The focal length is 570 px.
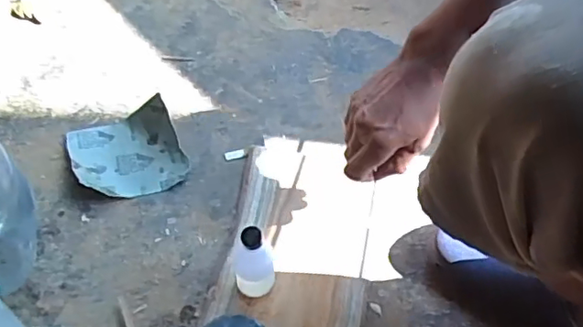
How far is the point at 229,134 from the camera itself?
30.04 inches

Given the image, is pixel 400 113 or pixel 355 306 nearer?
pixel 400 113

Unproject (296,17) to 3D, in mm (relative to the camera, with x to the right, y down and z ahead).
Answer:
(9, -239, 944)

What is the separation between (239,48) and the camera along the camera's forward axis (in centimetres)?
85.2

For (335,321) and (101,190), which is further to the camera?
(101,190)

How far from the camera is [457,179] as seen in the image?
28.8cm

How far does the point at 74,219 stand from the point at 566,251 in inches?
22.94

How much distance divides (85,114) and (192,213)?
219 millimetres

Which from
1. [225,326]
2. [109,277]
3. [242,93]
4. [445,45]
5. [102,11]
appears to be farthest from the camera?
[102,11]

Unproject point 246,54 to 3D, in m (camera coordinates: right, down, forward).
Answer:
(-0.065, -0.159, 0.845)

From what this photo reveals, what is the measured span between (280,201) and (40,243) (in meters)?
0.274

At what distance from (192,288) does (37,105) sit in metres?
0.352

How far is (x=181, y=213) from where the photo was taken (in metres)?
0.699

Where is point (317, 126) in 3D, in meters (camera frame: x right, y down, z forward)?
(0.036, -0.049, 0.775)

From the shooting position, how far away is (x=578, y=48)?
0.220 meters

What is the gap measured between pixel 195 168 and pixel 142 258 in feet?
0.426

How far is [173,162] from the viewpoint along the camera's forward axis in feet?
2.409

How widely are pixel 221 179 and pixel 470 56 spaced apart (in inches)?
19.59

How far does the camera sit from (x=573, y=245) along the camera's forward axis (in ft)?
0.812

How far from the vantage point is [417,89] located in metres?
0.517

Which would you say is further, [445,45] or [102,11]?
[102,11]

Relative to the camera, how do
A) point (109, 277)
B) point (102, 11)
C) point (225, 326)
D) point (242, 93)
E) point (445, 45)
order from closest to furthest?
point (445, 45)
point (225, 326)
point (109, 277)
point (242, 93)
point (102, 11)

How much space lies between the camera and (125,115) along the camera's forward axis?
0.798m
